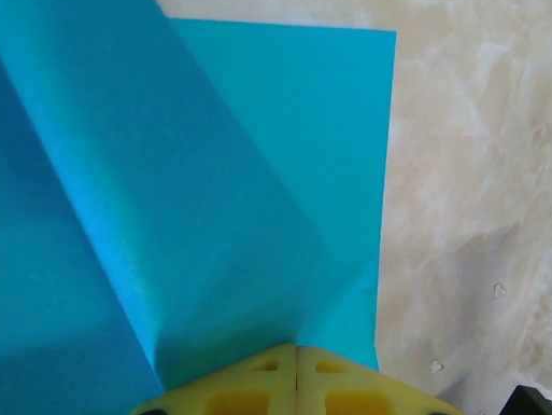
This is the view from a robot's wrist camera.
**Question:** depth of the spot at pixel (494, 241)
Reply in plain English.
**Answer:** Somewhere near 165 millimeters.

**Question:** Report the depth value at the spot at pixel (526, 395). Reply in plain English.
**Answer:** Looks like 162 millimeters.

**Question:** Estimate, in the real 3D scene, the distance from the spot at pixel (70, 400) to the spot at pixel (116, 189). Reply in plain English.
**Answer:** It's about 32 millimeters.

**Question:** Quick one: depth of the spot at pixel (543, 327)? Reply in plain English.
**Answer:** Its depth is about 255 millimeters.

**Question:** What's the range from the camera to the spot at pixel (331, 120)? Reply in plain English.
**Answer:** I'd estimate 84 millimeters.

